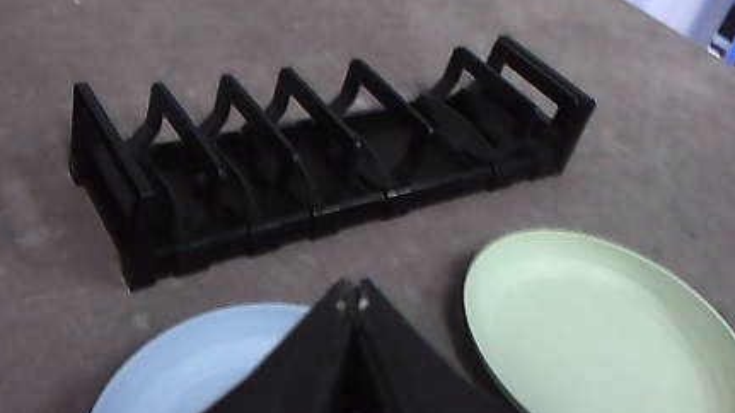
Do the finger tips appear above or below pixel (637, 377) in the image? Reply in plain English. In the image, the finger tips are above pixel (637, 377).
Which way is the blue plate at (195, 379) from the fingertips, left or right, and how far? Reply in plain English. To line the gripper up with the blue plate at (195, 379), it needs to move 0.086 metres left.
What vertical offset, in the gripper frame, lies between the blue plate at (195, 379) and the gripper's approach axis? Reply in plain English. In the wrist view, the vertical jog that puts the tool tip in line with the blue plate at (195, 379) is 0.196 metres down.
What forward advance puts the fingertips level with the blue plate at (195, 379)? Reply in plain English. Along the gripper's pointing direction, the blue plate at (195, 379) lies ahead of the fingertips by 0.240 metres.
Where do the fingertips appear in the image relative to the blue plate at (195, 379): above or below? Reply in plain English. The fingertips appear above the blue plate at (195, 379) in the image.
